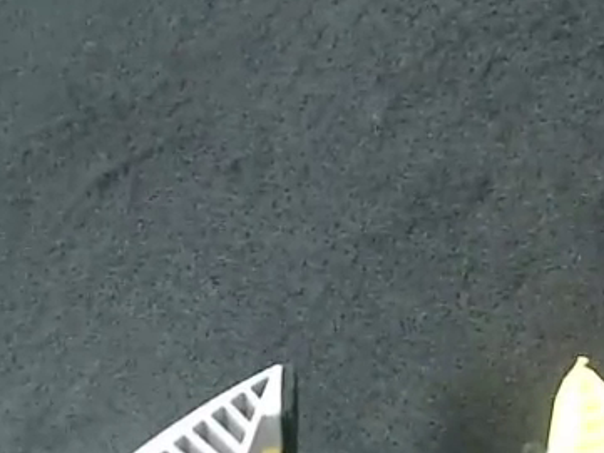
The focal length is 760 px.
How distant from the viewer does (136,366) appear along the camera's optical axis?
0.576ft

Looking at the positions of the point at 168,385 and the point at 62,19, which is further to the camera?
the point at 62,19

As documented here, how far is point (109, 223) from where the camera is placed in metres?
0.19

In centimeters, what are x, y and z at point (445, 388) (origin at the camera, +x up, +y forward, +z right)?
(-3.4, 15.6, 3.0)

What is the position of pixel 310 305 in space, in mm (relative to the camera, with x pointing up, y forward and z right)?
(-18, 169, 2)

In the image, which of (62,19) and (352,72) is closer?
(352,72)

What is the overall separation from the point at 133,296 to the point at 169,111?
48 millimetres

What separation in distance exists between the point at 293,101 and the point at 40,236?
0.07m

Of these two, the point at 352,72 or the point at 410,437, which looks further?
the point at 352,72

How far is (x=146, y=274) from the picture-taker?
18.2cm

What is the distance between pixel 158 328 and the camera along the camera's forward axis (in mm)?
177

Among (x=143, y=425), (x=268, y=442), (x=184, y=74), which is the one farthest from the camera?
(x=184, y=74)

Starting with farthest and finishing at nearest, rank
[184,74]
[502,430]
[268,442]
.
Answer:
1. [184,74]
2. [502,430]
3. [268,442]

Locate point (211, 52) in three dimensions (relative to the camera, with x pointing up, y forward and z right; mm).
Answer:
(44, 195, -23)

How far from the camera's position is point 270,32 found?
0.19 m

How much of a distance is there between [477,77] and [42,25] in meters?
0.12

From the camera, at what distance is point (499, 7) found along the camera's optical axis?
17.8 cm

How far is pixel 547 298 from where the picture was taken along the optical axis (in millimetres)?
156

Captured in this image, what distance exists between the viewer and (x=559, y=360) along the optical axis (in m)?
0.15

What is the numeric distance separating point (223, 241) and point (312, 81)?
4.4 centimetres

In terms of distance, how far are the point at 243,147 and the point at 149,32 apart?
0.04 m

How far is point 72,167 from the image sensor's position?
0.644 ft
